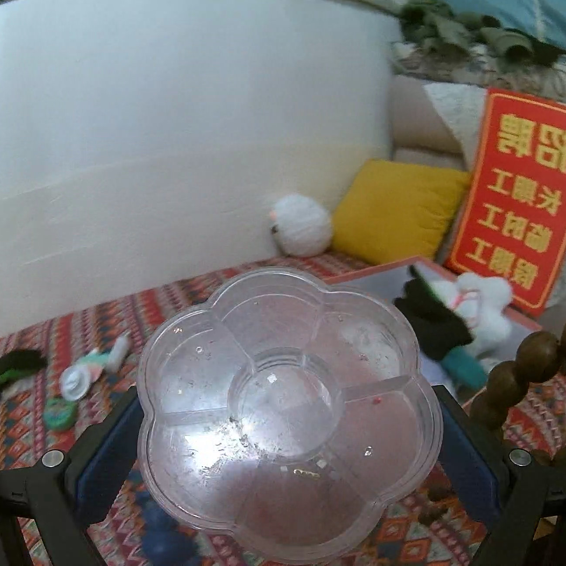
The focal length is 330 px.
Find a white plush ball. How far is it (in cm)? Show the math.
Position in the image: (301, 224)
Endpoints: (299, 194), (304, 257)
Apparent size = sqrt((304 - 299)**2 + (257 - 194)**2) = 63 px
Actual size ~ 17.6 cm
Depth = focal length * actual size / apparent size = 330 * 17.6 / 63 = 92.2 cm
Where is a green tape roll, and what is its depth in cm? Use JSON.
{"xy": [58, 415], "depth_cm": 37.4}
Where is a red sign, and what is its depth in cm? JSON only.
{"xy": [526, 193], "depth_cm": 59.4}
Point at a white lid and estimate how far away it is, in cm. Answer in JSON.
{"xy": [75, 382], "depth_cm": 42.3}
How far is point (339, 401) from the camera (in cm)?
8.0
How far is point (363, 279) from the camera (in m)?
0.576
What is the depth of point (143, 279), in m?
0.769
